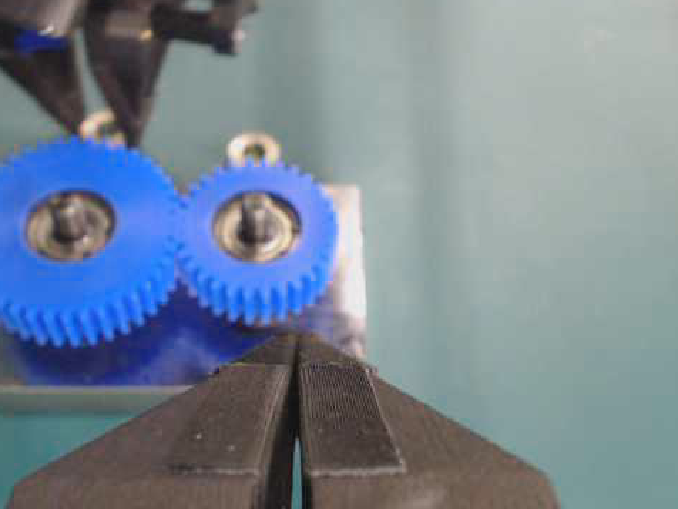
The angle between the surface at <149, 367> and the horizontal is 3°.
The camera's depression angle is 56°.
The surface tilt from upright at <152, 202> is 87°.
